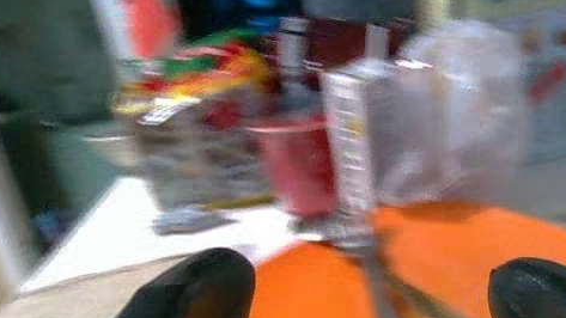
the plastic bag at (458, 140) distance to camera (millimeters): 326
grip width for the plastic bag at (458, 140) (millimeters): 94
